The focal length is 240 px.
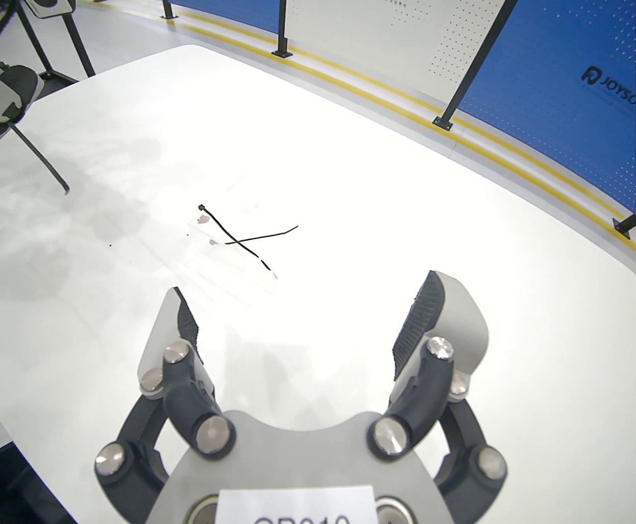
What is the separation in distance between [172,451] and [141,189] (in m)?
0.26

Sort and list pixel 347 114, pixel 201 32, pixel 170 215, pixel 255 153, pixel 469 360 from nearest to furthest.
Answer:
pixel 469 360
pixel 170 215
pixel 255 153
pixel 347 114
pixel 201 32

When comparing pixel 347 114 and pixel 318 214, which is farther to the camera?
pixel 347 114

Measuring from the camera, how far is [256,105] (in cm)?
40.8

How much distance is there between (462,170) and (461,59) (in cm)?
123.8

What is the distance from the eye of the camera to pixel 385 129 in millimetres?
431

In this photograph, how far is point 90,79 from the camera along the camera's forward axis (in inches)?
14.73

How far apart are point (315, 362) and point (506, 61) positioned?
1.77m

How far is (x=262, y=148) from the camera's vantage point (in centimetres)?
35.3

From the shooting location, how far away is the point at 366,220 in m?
0.31

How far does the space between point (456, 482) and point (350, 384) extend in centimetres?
15.6

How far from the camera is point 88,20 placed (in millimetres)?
1461

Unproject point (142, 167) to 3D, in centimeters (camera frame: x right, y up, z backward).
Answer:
(-20.7, 10.7, -29.7)

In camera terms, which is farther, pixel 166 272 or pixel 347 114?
pixel 347 114

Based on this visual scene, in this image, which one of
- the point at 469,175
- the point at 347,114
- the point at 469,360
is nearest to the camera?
the point at 469,360

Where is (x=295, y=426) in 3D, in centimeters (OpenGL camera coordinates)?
(-1.1, -13.1, -18.3)

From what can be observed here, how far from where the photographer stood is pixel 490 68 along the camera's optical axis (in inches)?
48.27

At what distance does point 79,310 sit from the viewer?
0.20 m

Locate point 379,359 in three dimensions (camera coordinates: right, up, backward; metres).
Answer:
(0.063, -0.096, -0.221)

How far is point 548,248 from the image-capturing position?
33.6cm

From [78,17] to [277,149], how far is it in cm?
241.0

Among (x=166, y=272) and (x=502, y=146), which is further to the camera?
(x=502, y=146)

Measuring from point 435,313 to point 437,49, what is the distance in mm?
1631
